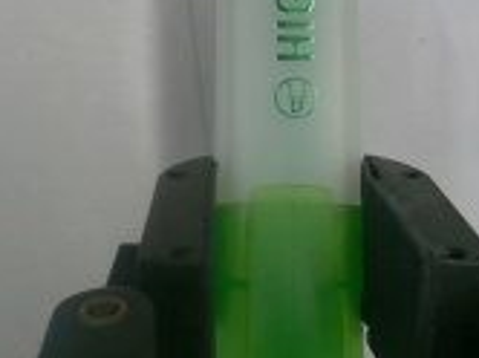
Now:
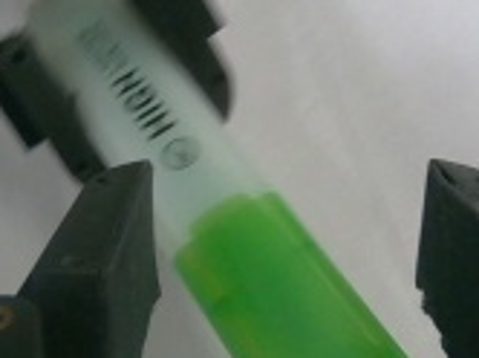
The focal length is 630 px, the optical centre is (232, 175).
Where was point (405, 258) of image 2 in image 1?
hidden
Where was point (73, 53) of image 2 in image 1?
moved
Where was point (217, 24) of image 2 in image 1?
moved
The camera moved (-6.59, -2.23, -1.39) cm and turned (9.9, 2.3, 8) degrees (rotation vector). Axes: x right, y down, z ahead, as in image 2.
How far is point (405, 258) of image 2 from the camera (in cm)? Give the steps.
Match in image 1: hidden, so can't triangulate
Depth by eye ≈ 18.1 cm
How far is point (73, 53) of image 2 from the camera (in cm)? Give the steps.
Match in image 1: it moved, so can't triangulate
Depth by eye ≈ 14.3 cm
